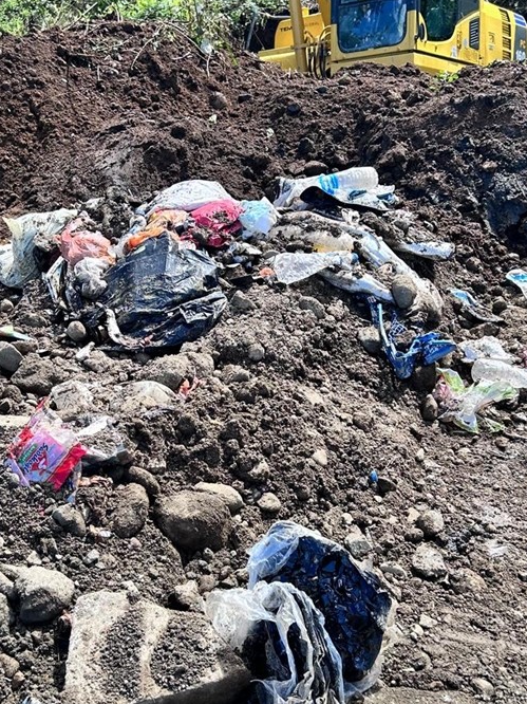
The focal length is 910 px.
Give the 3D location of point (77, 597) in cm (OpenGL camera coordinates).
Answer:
(-54, -71, -257)

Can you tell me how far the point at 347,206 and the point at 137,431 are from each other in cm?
234

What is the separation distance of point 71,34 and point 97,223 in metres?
2.73

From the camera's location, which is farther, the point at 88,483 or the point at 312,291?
the point at 312,291

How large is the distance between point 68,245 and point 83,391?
4.79 ft

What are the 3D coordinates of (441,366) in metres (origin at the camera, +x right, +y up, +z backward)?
(0.82, -0.07, -4.16)

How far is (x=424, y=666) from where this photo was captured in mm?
2619

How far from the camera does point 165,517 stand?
2.85 metres

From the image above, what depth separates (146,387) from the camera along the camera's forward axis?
327 cm

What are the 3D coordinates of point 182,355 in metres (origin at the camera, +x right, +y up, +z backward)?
(-0.32, -0.02, -3.57)

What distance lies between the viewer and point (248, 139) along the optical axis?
20.1 ft

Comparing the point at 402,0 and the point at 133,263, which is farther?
the point at 402,0

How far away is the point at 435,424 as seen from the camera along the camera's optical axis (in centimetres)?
390

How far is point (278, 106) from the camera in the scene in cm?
646

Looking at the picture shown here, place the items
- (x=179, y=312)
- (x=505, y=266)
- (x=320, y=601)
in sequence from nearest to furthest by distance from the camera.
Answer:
(x=320, y=601) → (x=179, y=312) → (x=505, y=266)

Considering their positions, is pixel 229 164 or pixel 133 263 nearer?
pixel 133 263

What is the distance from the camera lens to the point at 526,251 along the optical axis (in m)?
5.40

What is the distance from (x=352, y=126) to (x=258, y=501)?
3738 mm

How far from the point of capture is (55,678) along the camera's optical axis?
238 cm

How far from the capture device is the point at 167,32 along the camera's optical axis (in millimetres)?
7362

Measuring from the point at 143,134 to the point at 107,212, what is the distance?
803 mm

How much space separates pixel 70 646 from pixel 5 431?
0.93 metres

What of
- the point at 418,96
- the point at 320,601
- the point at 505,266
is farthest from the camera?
the point at 418,96
